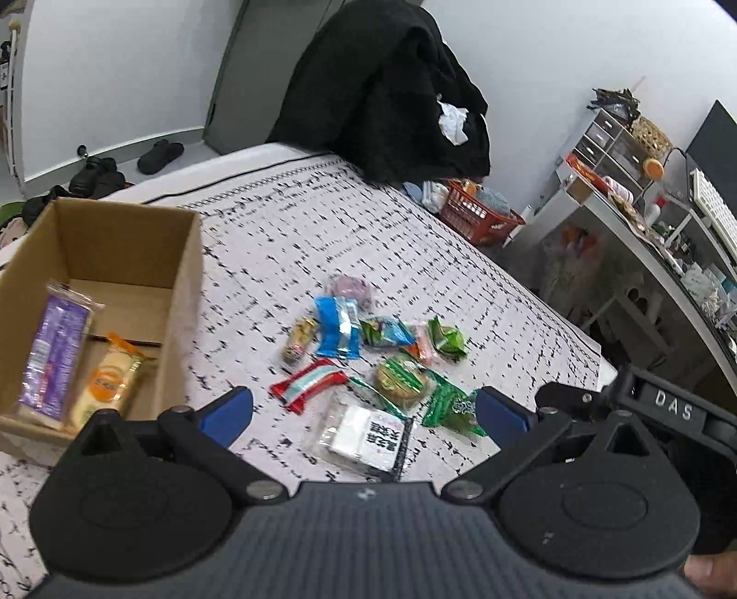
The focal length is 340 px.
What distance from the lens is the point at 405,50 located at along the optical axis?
478 millimetres

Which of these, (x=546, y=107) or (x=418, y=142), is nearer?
(x=418, y=142)

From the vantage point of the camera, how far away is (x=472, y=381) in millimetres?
372

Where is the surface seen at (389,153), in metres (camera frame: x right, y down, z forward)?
(0.046, -0.287, 0.590)

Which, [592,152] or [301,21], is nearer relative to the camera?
[592,152]

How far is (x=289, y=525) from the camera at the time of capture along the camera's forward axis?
0.163ft

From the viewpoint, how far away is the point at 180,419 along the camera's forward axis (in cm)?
8.4

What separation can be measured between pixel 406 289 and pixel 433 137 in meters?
0.394

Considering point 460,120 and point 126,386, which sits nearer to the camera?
point 126,386

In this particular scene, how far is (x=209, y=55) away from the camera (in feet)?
3.555

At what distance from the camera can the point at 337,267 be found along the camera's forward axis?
425mm

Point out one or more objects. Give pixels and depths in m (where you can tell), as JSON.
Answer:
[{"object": "cluttered desk", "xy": [645, 217]}, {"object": "blue packet", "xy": [337, 328], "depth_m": 0.336}, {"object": "red packet", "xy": [307, 384], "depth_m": 0.283}, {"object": "orange-yellow packet", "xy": [104, 385], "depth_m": 0.191}, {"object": "black garment", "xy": [392, 92], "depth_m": 0.532}, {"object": "purple bar", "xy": [53, 353]}]

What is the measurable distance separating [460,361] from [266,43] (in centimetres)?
141.3

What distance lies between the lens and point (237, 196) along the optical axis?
44.6cm

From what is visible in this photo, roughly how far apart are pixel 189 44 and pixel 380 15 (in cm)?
106.2

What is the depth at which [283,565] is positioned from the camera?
0.132 ft

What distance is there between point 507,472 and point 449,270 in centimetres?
47.1

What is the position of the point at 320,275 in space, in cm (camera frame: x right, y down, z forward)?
(-5.2, -3.8, 40.4)
